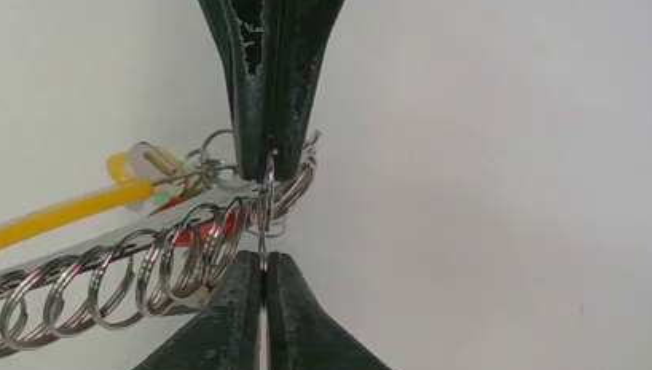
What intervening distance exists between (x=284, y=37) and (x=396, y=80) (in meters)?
0.353

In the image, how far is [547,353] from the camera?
545 mm

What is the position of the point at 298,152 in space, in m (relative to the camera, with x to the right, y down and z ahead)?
(-0.007, -0.007, 0.157)

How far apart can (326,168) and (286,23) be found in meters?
0.302

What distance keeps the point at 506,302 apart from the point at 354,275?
0.146m

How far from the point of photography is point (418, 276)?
0.470 meters

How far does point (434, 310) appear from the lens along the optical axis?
47.5 centimetres

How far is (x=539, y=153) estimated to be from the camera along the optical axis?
571 millimetres

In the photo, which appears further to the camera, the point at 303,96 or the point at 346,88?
the point at 346,88

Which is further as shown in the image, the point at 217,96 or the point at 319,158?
the point at 319,158

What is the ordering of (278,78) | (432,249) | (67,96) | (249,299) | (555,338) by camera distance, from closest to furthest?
(249,299)
(278,78)
(67,96)
(432,249)
(555,338)

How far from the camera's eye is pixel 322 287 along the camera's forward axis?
1.375ft

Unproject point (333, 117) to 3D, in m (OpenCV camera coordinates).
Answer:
(0.004, -0.043, 0.442)

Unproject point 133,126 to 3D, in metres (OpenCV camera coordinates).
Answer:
(-0.102, -0.031, 0.356)

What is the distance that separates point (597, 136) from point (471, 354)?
252mm

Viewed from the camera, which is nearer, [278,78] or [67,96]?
[278,78]

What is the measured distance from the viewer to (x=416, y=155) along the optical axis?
0.484 m

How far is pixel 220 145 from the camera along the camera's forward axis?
15.24 inches

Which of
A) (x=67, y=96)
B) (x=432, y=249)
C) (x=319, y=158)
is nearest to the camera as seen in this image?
(x=67, y=96)

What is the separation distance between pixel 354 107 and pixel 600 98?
29.3 cm

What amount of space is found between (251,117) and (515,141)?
0.439 m

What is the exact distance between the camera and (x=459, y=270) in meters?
0.495

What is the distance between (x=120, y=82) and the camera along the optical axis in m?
0.354
